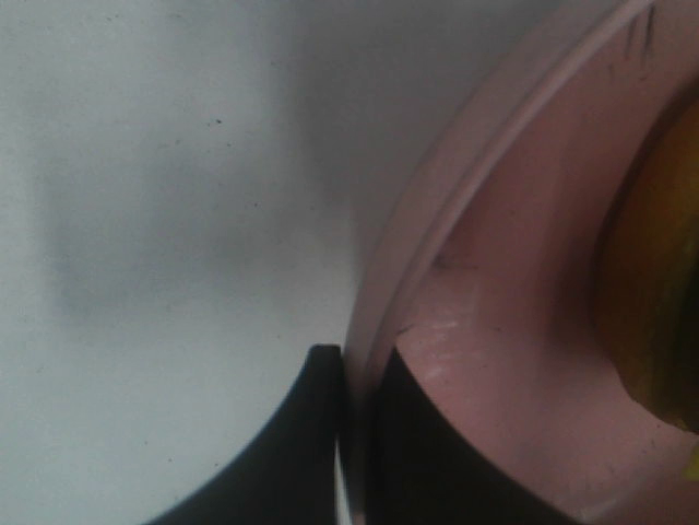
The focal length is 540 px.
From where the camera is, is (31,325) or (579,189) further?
(31,325)

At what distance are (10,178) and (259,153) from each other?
0.206 ft

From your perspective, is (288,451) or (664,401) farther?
(664,401)

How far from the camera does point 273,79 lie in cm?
15.3

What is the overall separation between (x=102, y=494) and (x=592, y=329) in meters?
0.152

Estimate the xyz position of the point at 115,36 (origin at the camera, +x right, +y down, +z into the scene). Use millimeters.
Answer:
(-58, -51, 137)

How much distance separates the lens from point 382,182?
0.564 feet

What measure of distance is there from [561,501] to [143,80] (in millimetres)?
155

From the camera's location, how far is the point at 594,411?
139 millimetres

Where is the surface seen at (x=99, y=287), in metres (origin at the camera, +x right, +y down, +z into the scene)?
(-0.069, 0.013, 0.153)

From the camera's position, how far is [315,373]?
0.328ft

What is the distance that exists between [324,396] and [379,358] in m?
0.012

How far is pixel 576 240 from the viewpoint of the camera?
12.1 centimetres

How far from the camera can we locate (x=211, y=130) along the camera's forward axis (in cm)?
15.1

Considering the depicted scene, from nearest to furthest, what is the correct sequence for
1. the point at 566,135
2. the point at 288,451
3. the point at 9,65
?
the point at 288,451 < the point at 566,135 < the point at 9,65

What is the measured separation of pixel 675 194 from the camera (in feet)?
0.373

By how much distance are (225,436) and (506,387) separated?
97mm

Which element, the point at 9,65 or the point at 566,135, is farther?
the point at 9,65

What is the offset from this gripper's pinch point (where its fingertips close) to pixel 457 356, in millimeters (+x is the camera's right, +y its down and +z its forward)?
(24, -6, 1)

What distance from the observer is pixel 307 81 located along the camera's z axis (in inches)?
6.15

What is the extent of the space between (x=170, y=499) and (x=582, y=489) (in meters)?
0.126

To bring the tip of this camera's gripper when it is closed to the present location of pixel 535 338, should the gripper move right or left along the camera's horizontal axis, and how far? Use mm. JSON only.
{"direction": "right", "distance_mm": 43}

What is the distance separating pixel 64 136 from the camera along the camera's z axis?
0.459ft

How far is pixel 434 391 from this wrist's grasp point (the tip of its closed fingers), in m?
0.019

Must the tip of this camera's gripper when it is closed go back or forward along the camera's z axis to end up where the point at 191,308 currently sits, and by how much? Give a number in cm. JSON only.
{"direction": "forward", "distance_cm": 4.3}

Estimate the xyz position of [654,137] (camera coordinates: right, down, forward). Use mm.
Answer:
(64, -22, 116)

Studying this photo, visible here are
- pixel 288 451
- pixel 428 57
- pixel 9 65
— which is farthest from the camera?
pixel 428 57
